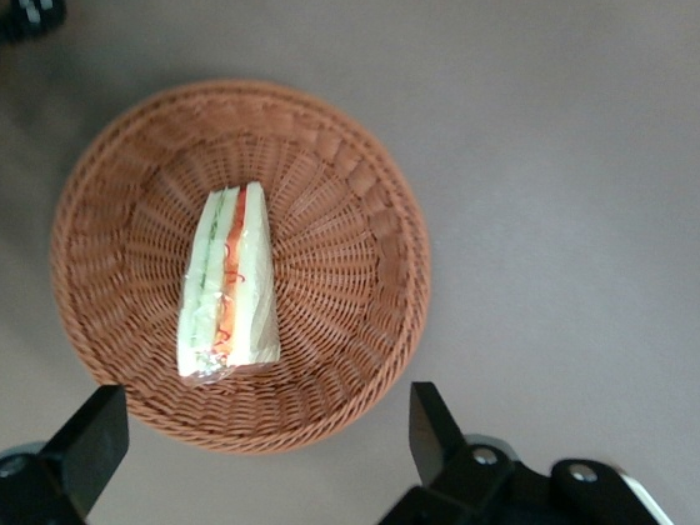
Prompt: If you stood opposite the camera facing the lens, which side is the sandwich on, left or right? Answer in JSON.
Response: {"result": "right"}

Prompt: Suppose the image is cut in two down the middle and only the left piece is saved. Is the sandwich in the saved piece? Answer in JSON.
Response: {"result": "yes"}

